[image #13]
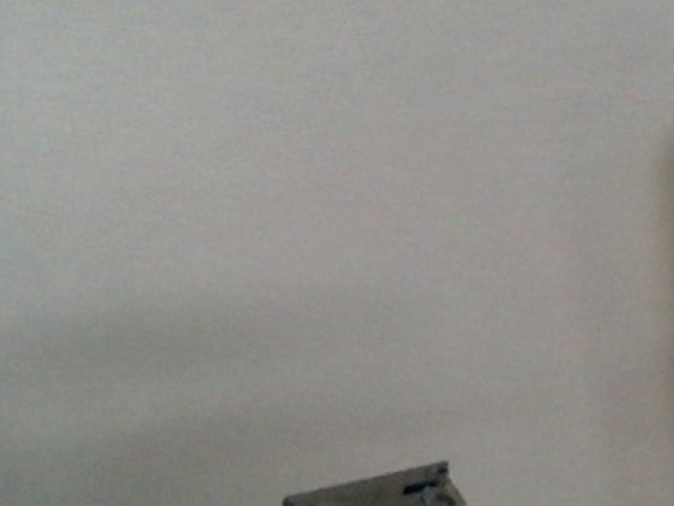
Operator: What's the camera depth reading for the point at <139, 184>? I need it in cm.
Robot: Approximately 35.7cm.
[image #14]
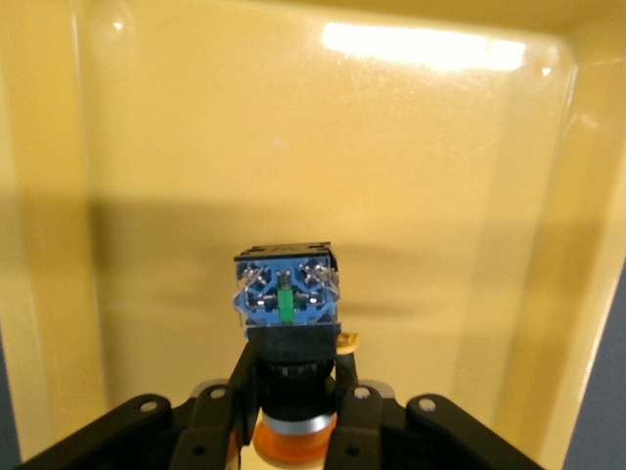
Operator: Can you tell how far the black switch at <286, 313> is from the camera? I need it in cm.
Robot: Roughly 12.8cm.
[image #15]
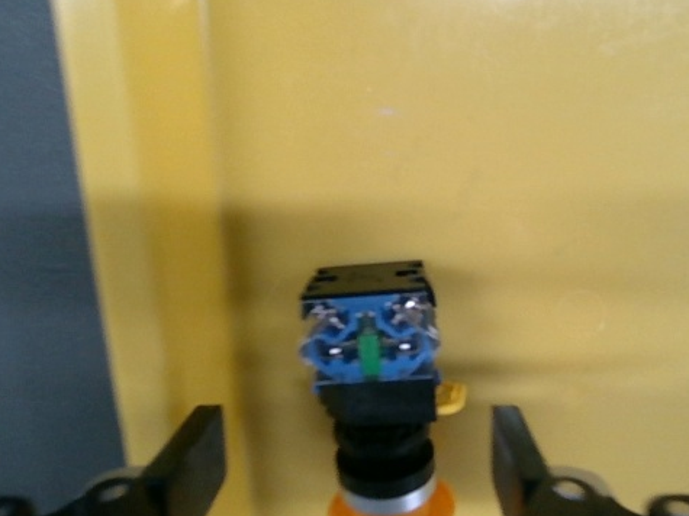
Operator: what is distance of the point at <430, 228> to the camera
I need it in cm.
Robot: I'd estimate 16.5cm.
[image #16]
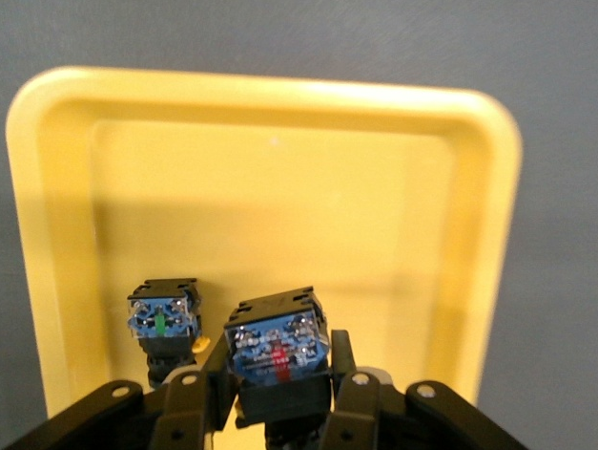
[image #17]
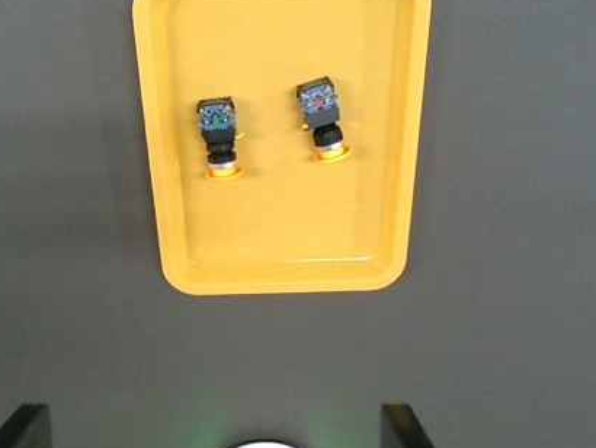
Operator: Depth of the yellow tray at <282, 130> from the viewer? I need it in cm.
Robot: It's about 57.5cm away.
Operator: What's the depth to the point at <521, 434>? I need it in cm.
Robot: About 78.9cm from the camera.
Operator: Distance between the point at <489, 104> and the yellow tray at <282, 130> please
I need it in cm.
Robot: They're about 20.8cm apart.
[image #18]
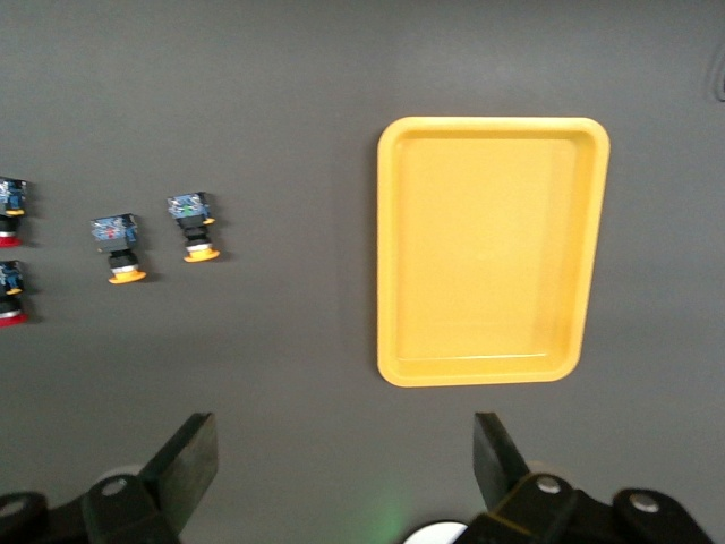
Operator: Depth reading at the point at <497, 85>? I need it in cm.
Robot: The camera is 49.9cm from the point at <497, 85>.
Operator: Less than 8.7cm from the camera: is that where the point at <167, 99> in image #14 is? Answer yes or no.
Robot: no
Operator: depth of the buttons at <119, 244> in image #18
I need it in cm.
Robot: Somewhere near 50.3cm.
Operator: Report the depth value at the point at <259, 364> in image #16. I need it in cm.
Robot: Approximately 13.0cm.
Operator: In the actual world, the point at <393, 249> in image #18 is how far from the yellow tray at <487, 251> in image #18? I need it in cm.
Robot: Around 12.2cm.
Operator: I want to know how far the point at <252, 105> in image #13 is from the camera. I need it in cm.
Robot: That's 34.4cm.
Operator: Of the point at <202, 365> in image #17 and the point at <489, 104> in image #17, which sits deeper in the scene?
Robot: Looks like the point at <202, 365> in image #17.
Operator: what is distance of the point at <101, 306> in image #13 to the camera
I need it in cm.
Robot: Depth: 37.0cm.
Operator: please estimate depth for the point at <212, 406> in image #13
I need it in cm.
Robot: I'd estimate 37.3cm.
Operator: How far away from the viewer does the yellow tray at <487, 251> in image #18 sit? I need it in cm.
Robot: About 55.1cm.
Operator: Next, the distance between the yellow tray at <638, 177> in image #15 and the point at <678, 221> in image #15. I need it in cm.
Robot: It comes to 1.8cm.
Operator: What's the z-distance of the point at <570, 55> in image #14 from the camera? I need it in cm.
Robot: The point at <570, 55> in image #14 sits about 16.9cm away.
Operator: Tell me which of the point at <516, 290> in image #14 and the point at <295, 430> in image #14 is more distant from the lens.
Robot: The point at <516, 290> in image #14 sits farther back.
